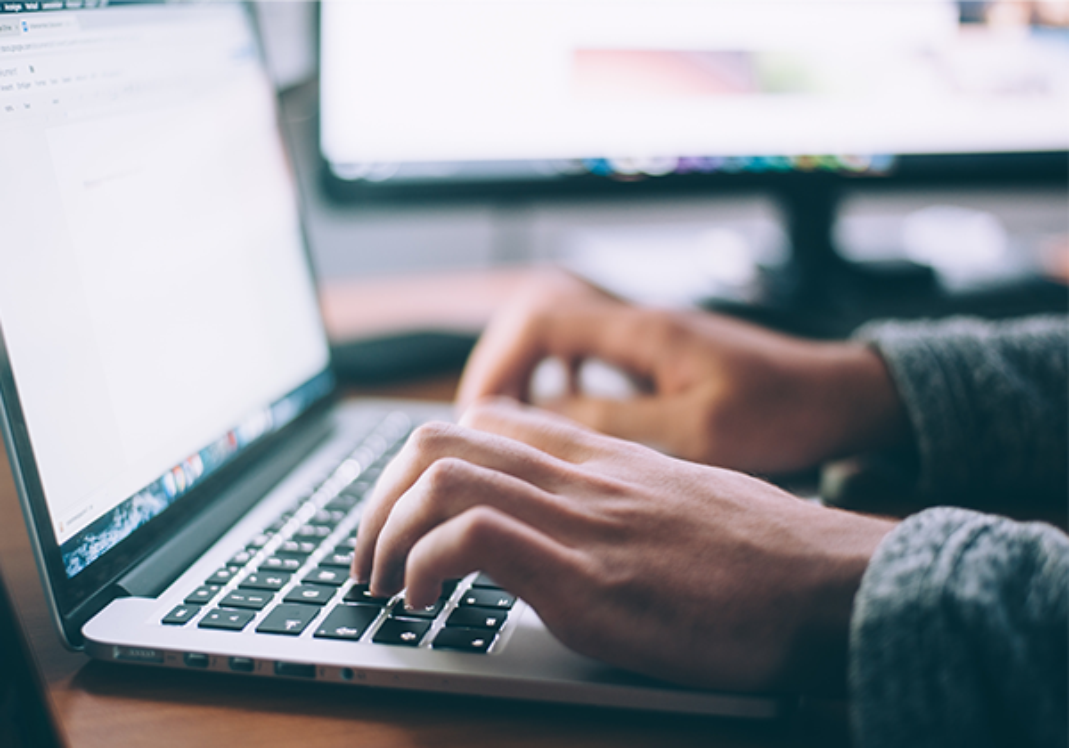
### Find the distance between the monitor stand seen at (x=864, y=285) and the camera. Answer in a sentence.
Relative to the camera, the monitor stand seen at (x=864, y=285) sits at a depth of 68.5 centimeters.

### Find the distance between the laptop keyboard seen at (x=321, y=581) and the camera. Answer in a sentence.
Relative to the camera, the laptop keyboard seen at (x=321, y=581) sits at a depth of 36.3 centimeters.

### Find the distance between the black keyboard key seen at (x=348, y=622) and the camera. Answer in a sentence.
Relative to the camera, the black keyboard key seen at (x=348, y=622) sits at a depth of 34.0 centimeters.

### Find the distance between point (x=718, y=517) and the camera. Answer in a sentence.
Relative to the camera, point (x=718, y=517) sits at a depth of 34.0 centimeters.

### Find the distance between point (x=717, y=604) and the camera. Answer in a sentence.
Relative to the camera, point (x=717, y=604) sits at a depth of 31.5 centimeters.

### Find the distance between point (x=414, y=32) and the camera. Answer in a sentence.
Relative to the camera, point (x=414, y=32) sits at a depth of 62.0 centimeters.

